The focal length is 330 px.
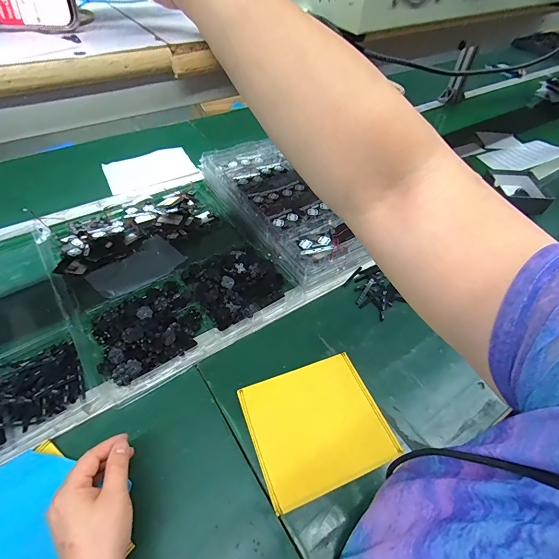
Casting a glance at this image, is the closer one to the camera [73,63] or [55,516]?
[73,63]

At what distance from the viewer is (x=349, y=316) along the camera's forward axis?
0.553m

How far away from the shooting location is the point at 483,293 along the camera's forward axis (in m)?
0.207

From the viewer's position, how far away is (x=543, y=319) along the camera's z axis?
0.189 meters

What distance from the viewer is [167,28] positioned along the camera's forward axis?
0.937ft

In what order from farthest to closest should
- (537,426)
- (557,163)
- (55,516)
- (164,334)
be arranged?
1. (557,163)
2. (164,334)
3. (55,516)
4. (537,426)

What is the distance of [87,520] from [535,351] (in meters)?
0.378

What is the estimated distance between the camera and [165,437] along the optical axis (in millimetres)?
423

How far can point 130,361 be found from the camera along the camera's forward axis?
1.515ft

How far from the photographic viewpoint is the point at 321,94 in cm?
23.4

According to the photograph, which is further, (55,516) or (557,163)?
(557,163)

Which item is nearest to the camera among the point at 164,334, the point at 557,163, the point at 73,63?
the point at 73,63

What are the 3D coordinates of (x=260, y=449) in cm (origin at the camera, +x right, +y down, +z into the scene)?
(-2.4, 21.1, 41.4)

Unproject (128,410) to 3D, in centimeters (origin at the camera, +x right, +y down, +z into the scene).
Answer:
(-20.1, 17.3, 44.2)

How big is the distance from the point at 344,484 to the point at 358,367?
0.156 metres

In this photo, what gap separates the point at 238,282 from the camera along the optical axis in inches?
22.25

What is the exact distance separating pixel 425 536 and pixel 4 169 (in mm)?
1099

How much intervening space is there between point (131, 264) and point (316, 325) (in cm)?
34.2

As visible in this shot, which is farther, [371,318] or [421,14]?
[371,318]

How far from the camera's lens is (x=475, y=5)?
366 mm

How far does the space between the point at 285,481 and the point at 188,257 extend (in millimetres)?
397

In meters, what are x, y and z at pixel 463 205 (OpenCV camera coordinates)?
(0.120, -0.048, 0.218)

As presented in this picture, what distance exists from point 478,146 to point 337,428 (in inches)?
38.84
